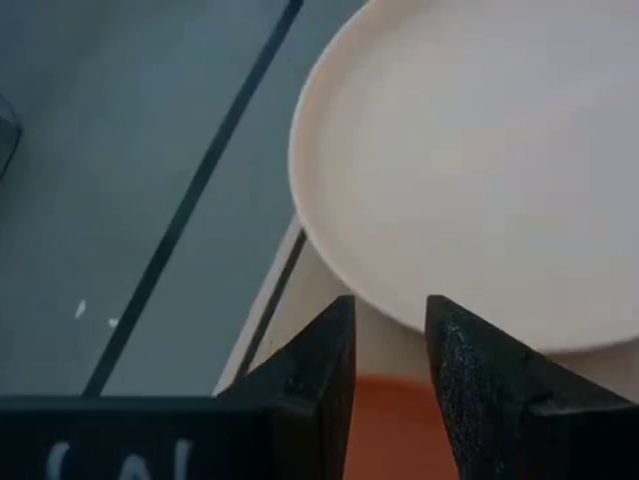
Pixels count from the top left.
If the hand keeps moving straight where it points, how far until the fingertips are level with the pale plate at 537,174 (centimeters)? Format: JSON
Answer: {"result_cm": 8}
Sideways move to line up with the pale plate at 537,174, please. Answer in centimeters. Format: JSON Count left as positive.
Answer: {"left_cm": -7}
